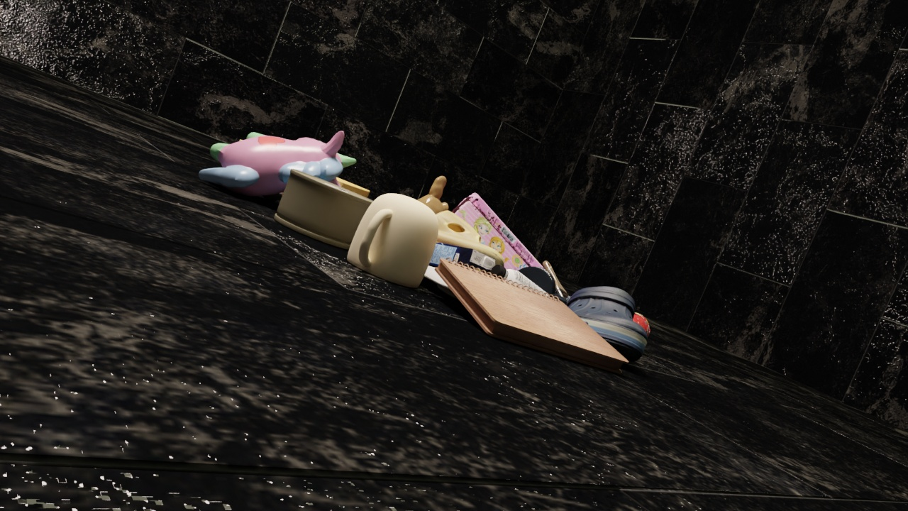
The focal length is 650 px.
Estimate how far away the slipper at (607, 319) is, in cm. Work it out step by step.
Edges: (574, 292), (643, 354)
Real span across the line of sight ≈ 13.6 cm
Apparent span = √((643 - 574)² + (354 - 292)²) = 93 px
Depth = focal length · real span / apparent span = 650 · 13.6 / 93 = 95.1 cm
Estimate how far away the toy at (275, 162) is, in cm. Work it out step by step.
Edges: (202, 169), (350, 165)
Real span across the line of sight ≈ 23.4 cm
Apparent span = √((350 - 202)² + (169 - 165)²) = 148 px
Depth = focal length · real span / apparent span = 650 · 23.4 / 148 = 102.8 cm
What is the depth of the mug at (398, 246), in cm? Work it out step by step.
Edges: (412, 197), (381, 279)
Real span across the line of sight ≈ 10.5 cm
Apparent span = √((412 - 381)² + (279 - 197)²) = 88 px
Depth = focal length · real span / apparent span = 650 · 10.5 / 88 = 77.6 cm
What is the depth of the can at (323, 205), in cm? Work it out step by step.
Edges: (282, 194), (359, 223)
Real span across the line of sight ≈ 11.6 cm
Apparent span = √((359 - 282)² + (223 - 194)²) = 82 px
Depth = focal length · real span / apparent span = 650 · 11.6 / 82 = 92.0 cm
